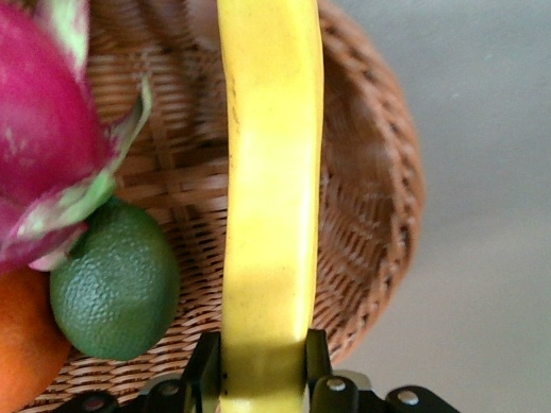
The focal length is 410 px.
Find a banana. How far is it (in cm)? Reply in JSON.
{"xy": [271, 46], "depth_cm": 12.7}
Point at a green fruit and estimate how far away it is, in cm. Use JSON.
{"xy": [115, 290], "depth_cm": 19.5}
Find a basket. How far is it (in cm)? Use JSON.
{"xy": [153, 26], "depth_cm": 19.6}
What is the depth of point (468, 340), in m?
0.33
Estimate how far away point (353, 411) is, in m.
0.10
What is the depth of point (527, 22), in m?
0.25
